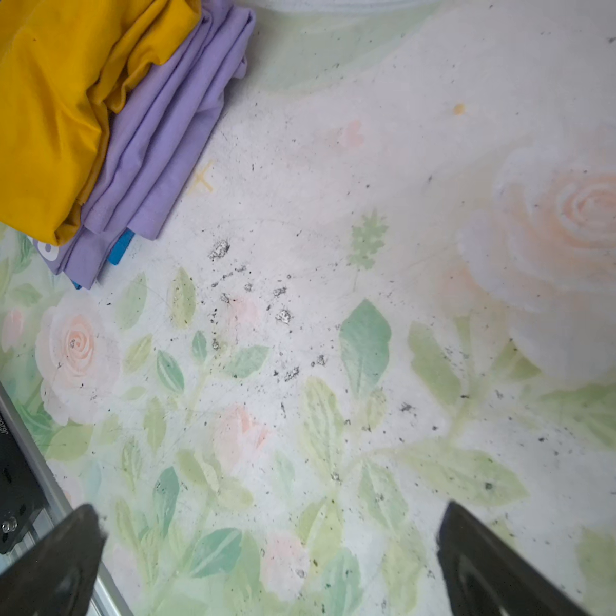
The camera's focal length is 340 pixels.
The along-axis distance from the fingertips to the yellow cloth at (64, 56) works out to 7.9 in.
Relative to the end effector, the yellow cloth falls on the left.
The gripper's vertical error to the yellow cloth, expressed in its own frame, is 5.1 in up.
